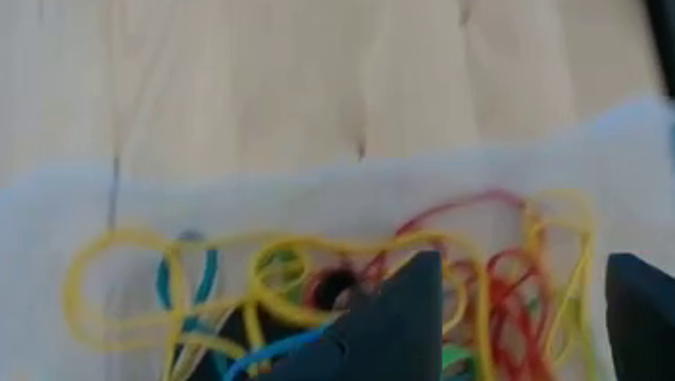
How distant is pixel (x=43, y=58) from pixel (x=649, y=210)?
A. 9.6 inches
B. 1.3 inches
C. 2.5 inches
D. 4.9 inches
A
Between pixel (x=43, y=58) and pixel (x=264, y=301), which is at greater depth?
A. pixel (x=264, y=301)
B. pixel (x=43, y=58)
B
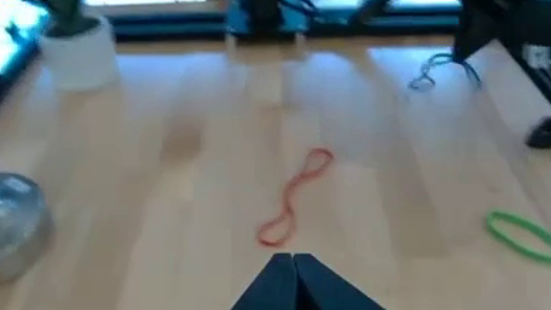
How distant is pixel (x=339, y=285) from pixel (x=148, y=297)?
A. 5.9 inches
B. 12.5 inches
C. 26.6 inches
D. 2.8 inches
B
Between pixel (x=339, y=285) and pixel (x=96, y=249), which is at greater depth?
A. pixel (x=339, y=285)
B. pixel (x=96, y=249)
B
